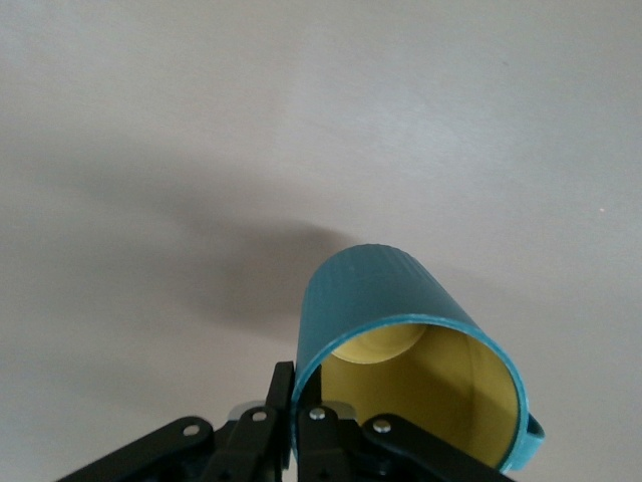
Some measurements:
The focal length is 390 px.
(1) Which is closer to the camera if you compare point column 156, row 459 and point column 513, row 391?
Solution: Point column 156, row 459.
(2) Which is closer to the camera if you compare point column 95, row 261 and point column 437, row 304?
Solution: Point column 437, row 304.
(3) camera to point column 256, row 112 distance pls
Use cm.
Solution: About 28.3 cm.
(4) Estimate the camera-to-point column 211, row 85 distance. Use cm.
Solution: About 27.8 cm.
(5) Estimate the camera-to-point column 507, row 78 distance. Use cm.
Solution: About 28.0 cm.
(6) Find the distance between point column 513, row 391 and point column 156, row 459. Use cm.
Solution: About 11.7 cm.
